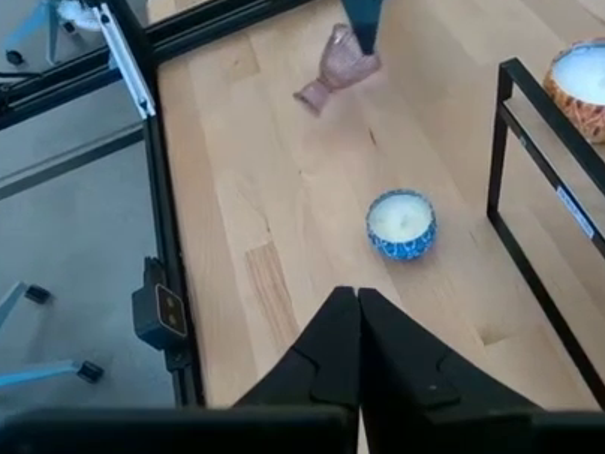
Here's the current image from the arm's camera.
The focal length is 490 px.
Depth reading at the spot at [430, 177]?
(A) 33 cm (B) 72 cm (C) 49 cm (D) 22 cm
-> C
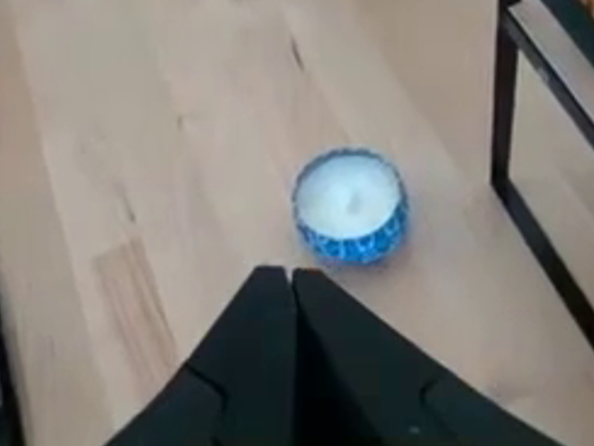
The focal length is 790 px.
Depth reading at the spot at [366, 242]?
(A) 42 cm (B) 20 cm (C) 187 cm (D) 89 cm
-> A
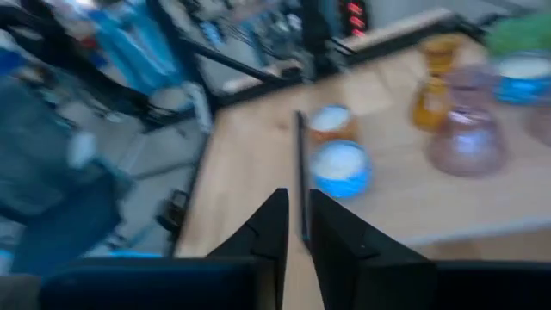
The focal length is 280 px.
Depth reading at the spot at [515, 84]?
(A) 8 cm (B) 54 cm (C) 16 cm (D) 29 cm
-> D
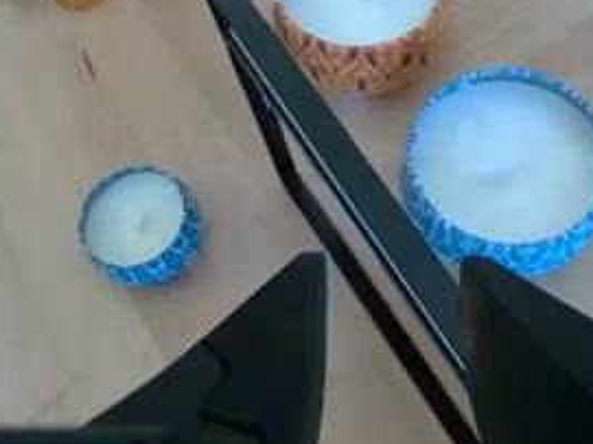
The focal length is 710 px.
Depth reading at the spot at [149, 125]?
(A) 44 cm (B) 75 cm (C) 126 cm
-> A
